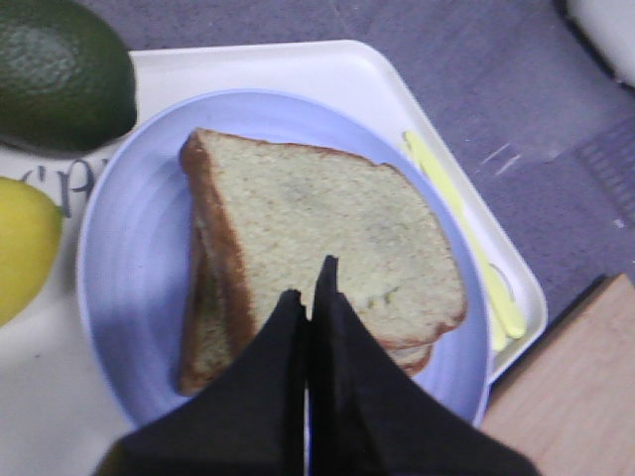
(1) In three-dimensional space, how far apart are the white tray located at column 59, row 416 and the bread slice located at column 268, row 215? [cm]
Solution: 11.1
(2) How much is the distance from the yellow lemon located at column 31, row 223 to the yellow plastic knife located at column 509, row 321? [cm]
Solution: 29.0
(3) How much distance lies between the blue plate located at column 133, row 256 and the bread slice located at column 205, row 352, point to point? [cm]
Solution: 6.4
